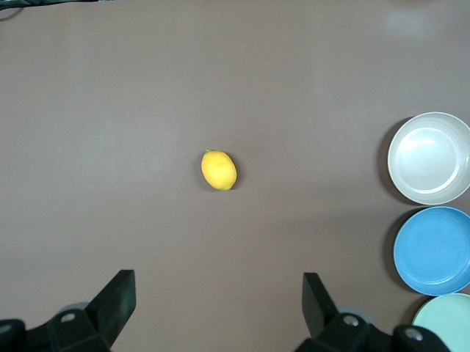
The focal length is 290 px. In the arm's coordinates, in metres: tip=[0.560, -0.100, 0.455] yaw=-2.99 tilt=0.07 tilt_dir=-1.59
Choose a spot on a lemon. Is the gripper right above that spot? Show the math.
Lemon: pixel (219, 171)
Spot straight below the gripper: (230, 204)
Gap right in the image ≈ -0.021 m
Gap up in the image ≈ 0.070 m
Image right, in the arm's axes = (cos(yaw), sin(yaw)) = (cos(-2.99), sin(-2.99)) = (-0.989, -0.151)
Image up, in the arm's axes = (-sin(yaw), cos(yaw)) = (0.151, -0.989)
Move = gap right · image right + gap up · image up = -0.021 · (-0.989, -0.151) + 0.070 · (0.151, -0.989) = (0.031, -0.066) m
Target = tip + move = (0.560, -0.100) + (0.031, -0.066) = (0.591, -0.166) m
Distance to move = √(0.031² + (-0.066)²) = 0.073 m
Lined up (within 0.02 m)? 0.073 ≥ 0.02, so no
